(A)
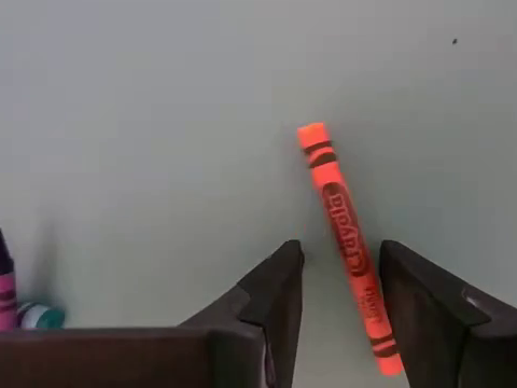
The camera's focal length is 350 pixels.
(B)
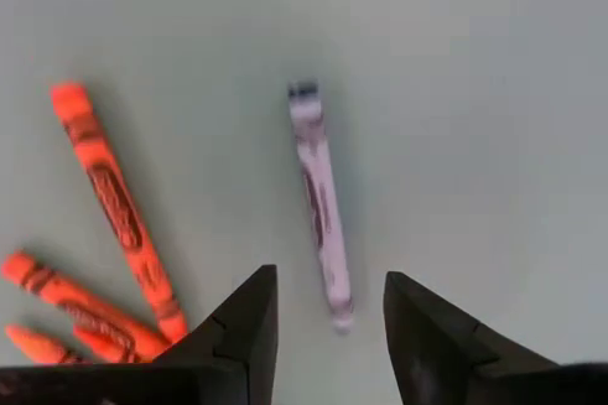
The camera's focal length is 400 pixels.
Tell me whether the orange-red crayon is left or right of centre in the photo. Left.
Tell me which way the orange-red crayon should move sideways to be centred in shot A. Left.
